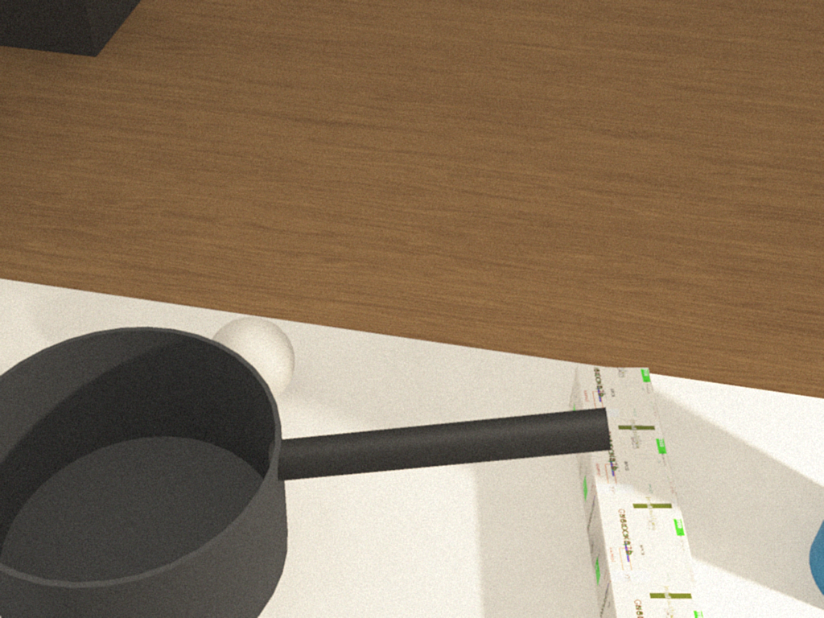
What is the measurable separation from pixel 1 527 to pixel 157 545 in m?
0.088

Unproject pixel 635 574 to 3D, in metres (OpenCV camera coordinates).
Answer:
(0.117, 0.140, 0.556)

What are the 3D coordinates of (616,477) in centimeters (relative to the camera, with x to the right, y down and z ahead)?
(11.7, 9.6, 60.2)

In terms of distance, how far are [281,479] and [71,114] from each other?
6.126 ft

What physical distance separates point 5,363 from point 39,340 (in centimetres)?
2.8

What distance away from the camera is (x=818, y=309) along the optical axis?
1827mm

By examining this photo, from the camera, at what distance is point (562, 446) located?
52.2cm

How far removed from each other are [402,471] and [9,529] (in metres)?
0.232

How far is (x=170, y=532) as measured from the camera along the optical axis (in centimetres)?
61.1

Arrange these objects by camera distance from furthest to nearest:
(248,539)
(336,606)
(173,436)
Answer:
(173,436), (336,606), (248,539)

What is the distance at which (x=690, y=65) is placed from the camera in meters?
2.413

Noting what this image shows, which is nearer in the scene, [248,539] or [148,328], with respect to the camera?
[248,539]

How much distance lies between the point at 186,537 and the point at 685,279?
1423mm

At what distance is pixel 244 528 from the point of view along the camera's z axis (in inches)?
20.27

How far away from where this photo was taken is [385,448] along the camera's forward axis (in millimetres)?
532

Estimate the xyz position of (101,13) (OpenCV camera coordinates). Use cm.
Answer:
(-69.9, -66.6, 238.3)

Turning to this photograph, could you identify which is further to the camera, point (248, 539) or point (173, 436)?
point (173, 436)

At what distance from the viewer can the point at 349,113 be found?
7.371ft

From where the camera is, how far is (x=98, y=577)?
0.589 metres

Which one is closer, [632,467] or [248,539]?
[248,539]

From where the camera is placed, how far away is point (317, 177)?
207.9 centimetres

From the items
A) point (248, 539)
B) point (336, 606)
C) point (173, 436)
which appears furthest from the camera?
point (173, 436)

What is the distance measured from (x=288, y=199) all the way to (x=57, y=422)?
1431 millimetres
